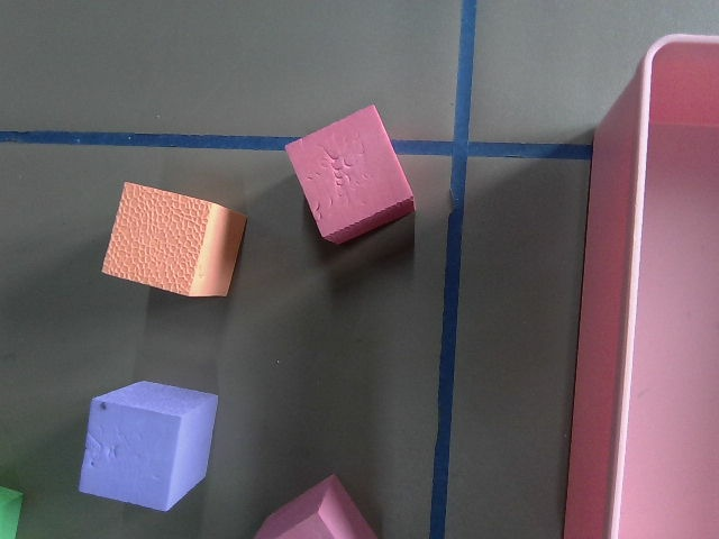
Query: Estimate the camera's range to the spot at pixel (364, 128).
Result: 12.3 inches
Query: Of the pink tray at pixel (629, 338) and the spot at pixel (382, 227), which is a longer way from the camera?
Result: The spot at pixel (382, 227)
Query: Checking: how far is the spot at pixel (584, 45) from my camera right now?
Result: 13.9 inches
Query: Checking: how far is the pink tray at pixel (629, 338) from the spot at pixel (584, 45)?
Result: 8.4 inches
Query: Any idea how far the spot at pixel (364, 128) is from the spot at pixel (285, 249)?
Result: 4.3 inches
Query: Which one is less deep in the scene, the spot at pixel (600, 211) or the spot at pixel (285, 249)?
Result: The spot at pixel (600, 211)
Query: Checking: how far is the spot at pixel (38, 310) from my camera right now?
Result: 15.6 inches
